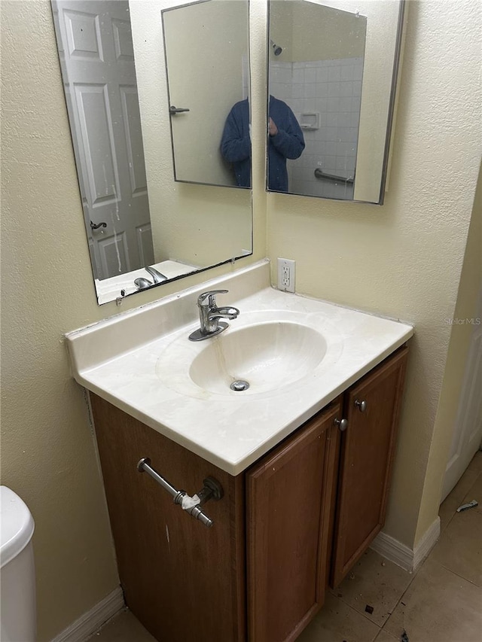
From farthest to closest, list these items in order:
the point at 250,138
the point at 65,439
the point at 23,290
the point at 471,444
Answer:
the point at 471,444 → the point at 250,138 → the point at 65,439 → the point at 23,290

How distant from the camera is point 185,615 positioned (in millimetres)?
1215

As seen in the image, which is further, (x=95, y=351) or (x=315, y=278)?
(x=315, y=278)

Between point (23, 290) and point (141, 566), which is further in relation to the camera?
point (141, 566)

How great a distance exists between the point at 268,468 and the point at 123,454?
43cm

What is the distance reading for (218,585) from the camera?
1.05m

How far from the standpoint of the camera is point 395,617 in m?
1.48

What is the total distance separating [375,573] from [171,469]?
1.02 meters

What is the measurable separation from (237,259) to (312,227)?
0.26m

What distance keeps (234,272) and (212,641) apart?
1.03m

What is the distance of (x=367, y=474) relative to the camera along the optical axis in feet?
4.59

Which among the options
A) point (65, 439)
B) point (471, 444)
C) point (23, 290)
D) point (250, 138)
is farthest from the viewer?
point (471, 444)

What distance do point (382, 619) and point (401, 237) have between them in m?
1.19

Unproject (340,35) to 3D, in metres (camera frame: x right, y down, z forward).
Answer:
(0.27, -0.76, 1.24)

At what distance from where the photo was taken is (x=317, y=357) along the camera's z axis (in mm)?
1316

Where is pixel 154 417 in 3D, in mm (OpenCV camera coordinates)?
(-181, 202, 978)

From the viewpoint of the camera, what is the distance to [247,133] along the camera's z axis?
4.82 ft

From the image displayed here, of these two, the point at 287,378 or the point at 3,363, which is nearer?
the point at 3,363

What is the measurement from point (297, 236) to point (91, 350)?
0.76 m

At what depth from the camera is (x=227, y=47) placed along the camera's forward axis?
1360 mm

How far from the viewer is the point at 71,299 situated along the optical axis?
1.12 m

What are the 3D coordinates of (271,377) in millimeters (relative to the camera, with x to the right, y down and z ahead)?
(88, 163, 1348)

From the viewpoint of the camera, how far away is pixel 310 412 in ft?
3.28
